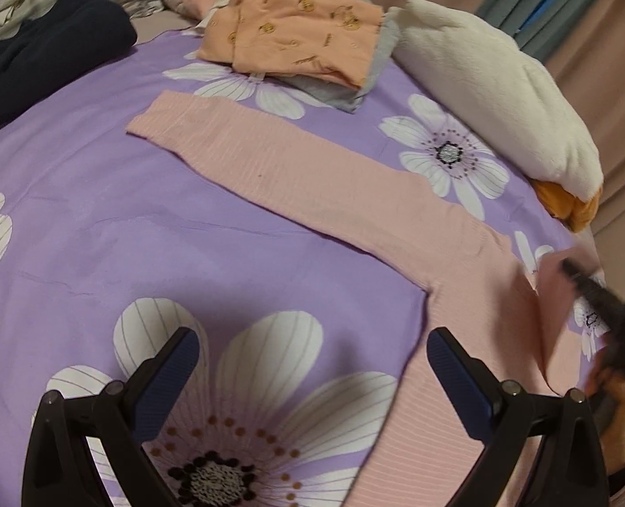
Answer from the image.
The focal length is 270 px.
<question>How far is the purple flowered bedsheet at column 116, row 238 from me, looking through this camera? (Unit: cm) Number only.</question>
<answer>15.5</answer>
